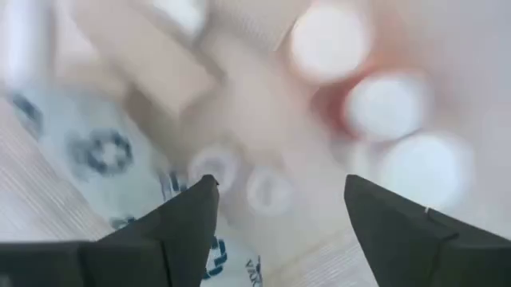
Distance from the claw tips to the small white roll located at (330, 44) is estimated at 89mm.
